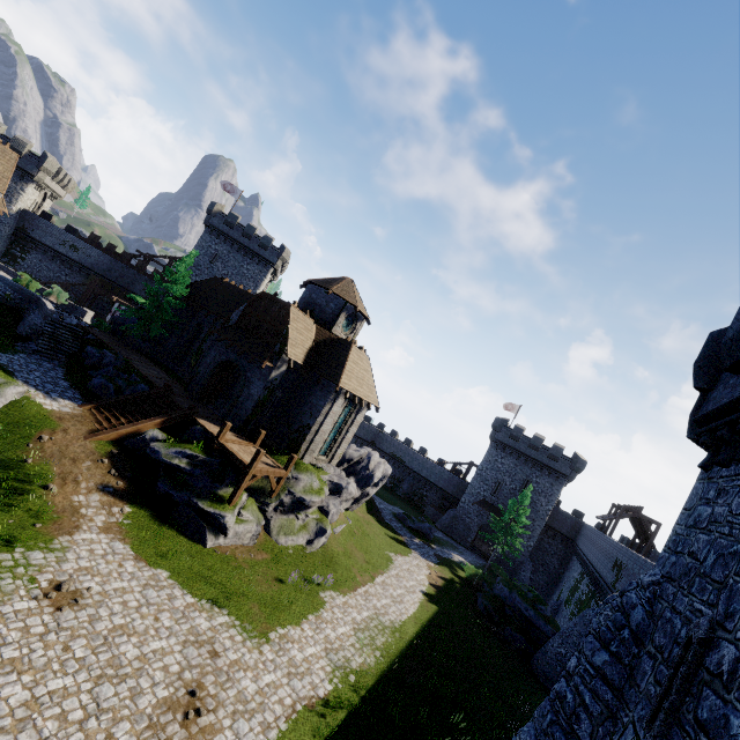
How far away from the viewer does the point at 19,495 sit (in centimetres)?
1434

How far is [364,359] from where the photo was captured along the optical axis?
29266mm

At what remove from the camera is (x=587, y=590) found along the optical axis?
29.6m

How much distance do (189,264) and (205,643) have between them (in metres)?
28.3

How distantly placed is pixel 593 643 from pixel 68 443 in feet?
69.9

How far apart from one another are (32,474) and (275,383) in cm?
1250

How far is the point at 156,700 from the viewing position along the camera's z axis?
1022cm

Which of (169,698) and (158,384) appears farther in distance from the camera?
(158,384)

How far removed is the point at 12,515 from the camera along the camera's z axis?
44.2 feet

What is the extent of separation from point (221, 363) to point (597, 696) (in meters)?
24.7

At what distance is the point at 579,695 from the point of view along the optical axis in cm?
808

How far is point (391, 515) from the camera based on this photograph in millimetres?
40688

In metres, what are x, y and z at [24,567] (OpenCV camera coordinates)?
(-11.05, 6.31, 11.84)

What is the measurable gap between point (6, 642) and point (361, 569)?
60.2ft

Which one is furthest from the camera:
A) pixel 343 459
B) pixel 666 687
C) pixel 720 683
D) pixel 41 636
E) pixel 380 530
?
pixel 380 530

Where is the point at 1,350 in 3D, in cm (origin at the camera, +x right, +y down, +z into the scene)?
(-2137, -111, 2147)

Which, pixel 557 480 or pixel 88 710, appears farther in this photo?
pixel 557 480

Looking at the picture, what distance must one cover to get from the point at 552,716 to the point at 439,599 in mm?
21172

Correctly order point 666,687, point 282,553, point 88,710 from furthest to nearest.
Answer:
point 282,553, point 88,710, point 666,687

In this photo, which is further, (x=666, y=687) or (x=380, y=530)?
(x=380, y=530)

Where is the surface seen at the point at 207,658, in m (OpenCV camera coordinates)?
(-5.39, 9.57, 12.27)

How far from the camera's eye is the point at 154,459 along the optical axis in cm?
1953

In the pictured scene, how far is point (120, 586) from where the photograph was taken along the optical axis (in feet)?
43.0
